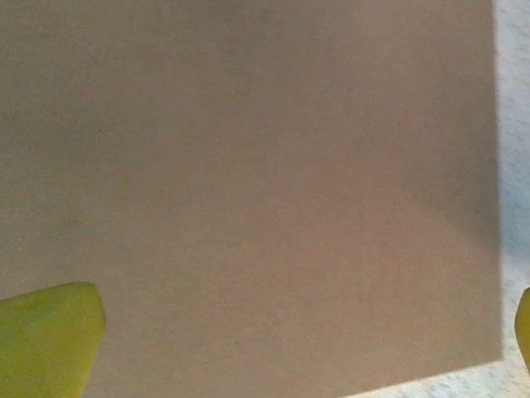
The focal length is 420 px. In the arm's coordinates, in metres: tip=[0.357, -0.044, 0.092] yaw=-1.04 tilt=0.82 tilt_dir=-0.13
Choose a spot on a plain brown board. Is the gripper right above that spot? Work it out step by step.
Plain brown board: pixel (227, 107)
Spot straight below the gripper: (193, 268)
Gap right in the picture ≈ 0.012 m
Gap up in the picture ≈ 0.065 m
Picture right, in the arm's axes = (cos(yaw), sin(yaw)) = (cos(-1.04), sin(-1.04)) = (0.506, -0.862)
Picture up, in the arm's axes = (-sin(yaw), cos(yaw)) = (0.862, 0.506)
Move = gap right * picture right + gap up * picture up = 0.012 * (0.506, -0.862) + 0.065 * (0.862, 0.506) = (0.062, 0.023) m
Goal = tip + move = (0.357, -0.044) + (0.062, 0.023) = (0.419, -0.021) m
Length of the move = sqrt(0.062^2 + 0.023^2) = 0.066 m
Lined up (within 0.02 m)? 0.066 >= 0.02, so no
